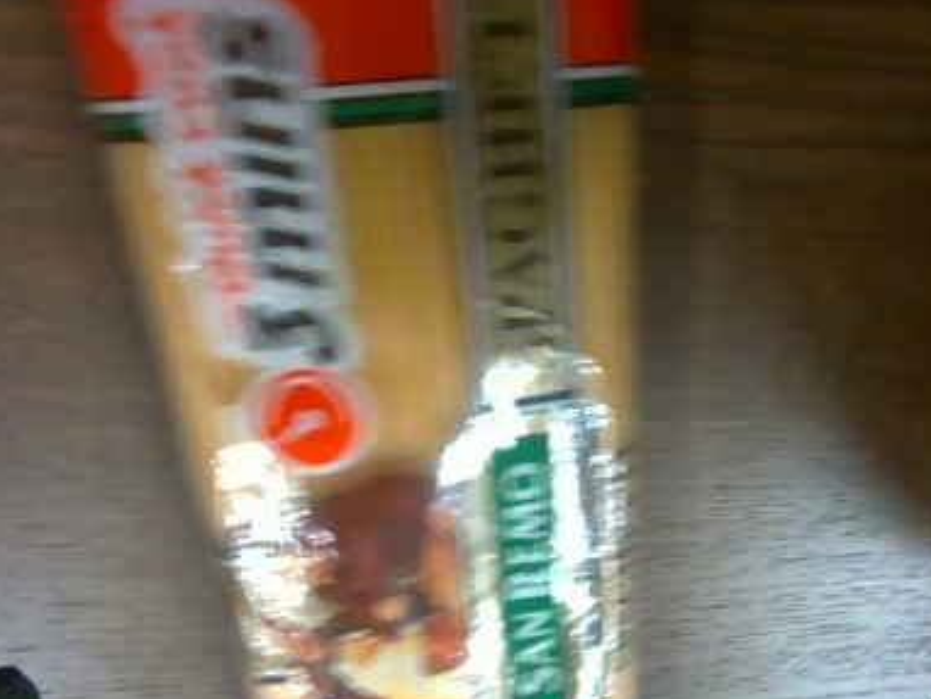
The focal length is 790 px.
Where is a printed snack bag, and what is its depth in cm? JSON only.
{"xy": [369, 140], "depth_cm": 11.6}
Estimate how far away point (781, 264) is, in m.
0.164
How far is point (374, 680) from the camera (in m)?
0.160
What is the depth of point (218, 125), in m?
0.113
